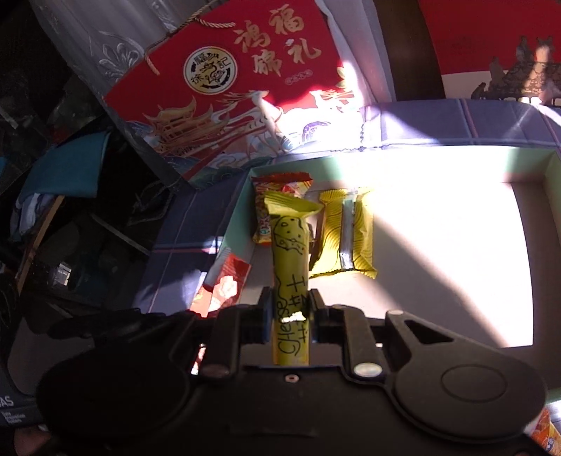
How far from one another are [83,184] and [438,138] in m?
0.720

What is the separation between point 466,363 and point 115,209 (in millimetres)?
1139

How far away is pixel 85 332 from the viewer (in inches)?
5.30

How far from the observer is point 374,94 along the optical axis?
0.378 meters

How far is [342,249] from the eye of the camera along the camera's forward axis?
0.251 metres

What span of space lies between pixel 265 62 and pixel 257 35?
0.134 ft

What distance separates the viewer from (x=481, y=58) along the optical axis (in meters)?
0.234

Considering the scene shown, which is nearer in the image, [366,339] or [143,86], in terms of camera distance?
[366,339]

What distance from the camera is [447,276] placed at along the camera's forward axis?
0.212 metres

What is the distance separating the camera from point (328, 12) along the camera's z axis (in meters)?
0.255

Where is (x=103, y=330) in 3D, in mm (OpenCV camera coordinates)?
(-134, 70, 142)

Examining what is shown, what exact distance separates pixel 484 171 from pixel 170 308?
447 mm

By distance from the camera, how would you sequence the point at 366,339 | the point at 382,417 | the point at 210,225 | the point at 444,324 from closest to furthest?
1. the point at 382,417
2. the point at 366,339
3. the point at 444,324
4. the point at 210,225

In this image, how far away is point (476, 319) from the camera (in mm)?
181

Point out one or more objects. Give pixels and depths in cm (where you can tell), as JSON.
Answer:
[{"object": "long yellow cheese stick packet", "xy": [291, 259], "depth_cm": 13.1}, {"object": "shallow pale green box", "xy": [547, 165]}, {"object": "orange snack bag", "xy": [261, 224], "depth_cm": 28.8}, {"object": "yellow wrapped cake", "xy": [345, 233], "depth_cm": 25.7}]

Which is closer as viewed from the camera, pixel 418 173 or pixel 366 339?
pixel 366 339

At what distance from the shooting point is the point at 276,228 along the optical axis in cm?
13.5

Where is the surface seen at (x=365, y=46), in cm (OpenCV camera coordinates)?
(11.0, -27.5, 30.2)
